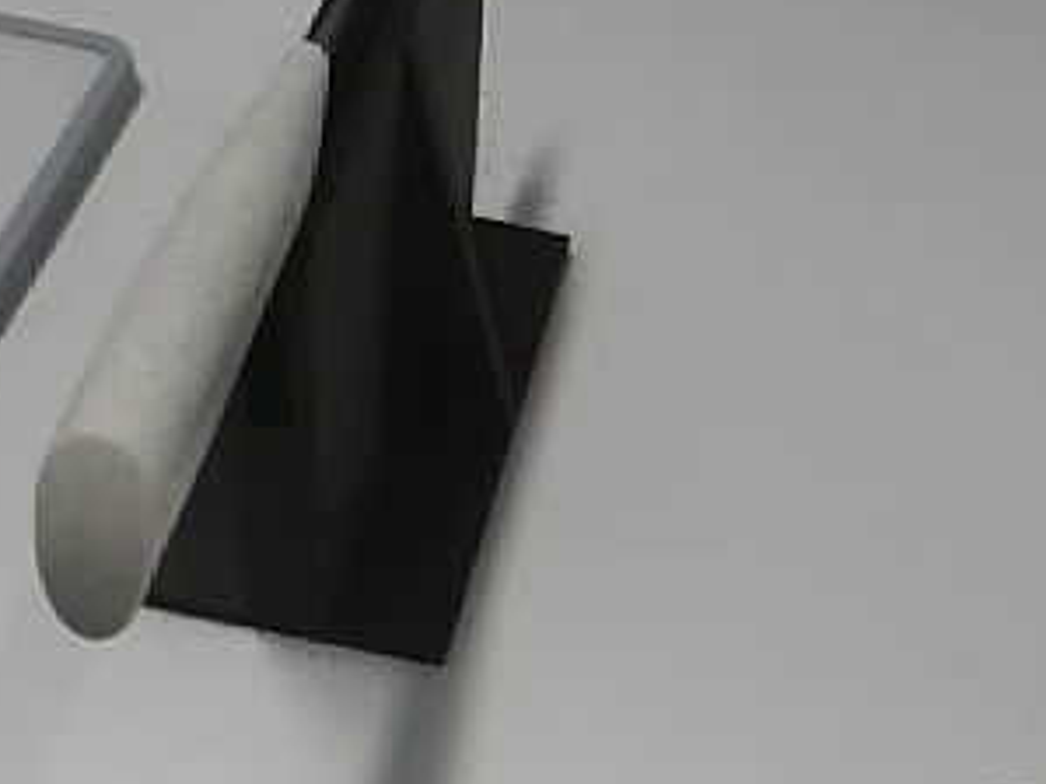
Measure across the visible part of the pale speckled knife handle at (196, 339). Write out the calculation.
True span ~ 2.1 cm
Edge pixels: (121, 307), (240, 358)
Apparent span = sqrt((240 - 121)**2 + (358 - 307)**2) = 129 px
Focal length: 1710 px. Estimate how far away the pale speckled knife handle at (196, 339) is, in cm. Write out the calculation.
Distance = focal length * true span / apparent span = 1710 * 2.1 / 129 = 27.8 cm
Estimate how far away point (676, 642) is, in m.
0.44
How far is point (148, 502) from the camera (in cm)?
26.3
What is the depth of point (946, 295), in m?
0.53
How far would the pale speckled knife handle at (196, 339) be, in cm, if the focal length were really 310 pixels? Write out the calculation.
Distance = focal length * true span / apparent span = 310 * 2.1 / 129 = 5.0 cm
